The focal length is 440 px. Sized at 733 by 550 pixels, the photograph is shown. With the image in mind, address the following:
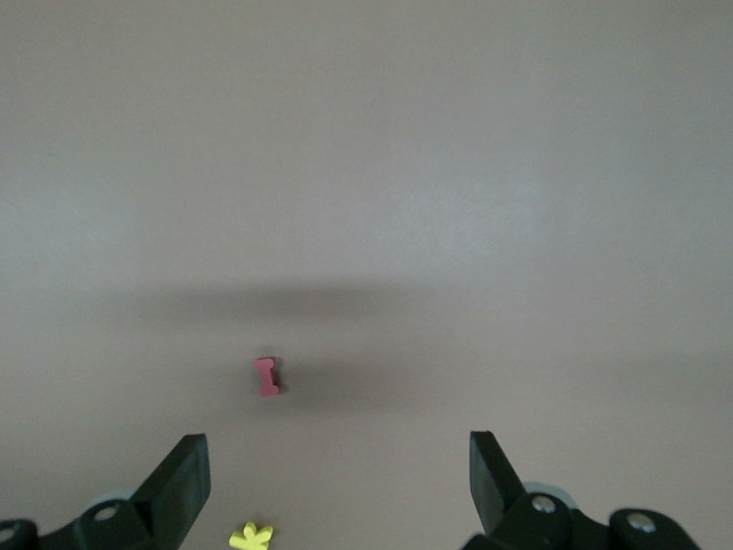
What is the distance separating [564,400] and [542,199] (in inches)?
6.54

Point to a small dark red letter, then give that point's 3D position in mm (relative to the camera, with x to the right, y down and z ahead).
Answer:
(268, 376), at (-83, 82, 366)

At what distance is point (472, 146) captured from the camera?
0.36m

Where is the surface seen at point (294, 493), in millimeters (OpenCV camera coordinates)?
(-63, 184, 375)

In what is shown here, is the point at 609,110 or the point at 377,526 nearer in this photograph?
the point at 609,110

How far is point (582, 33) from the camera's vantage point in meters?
0.35

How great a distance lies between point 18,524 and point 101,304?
312 mm

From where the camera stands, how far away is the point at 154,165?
0.36 meters

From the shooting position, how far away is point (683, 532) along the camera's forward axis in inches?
3.68

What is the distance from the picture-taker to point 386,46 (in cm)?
35.4

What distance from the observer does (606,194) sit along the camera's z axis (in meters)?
0.35

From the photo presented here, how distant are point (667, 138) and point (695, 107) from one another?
3.2cm

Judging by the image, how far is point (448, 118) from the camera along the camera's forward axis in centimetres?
35.6

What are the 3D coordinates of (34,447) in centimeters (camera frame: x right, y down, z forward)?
(-28.9, 14.8, 38.0)

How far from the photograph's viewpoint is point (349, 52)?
0.35 metres

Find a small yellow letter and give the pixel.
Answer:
(251, 535)

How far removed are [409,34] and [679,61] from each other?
21.5cm
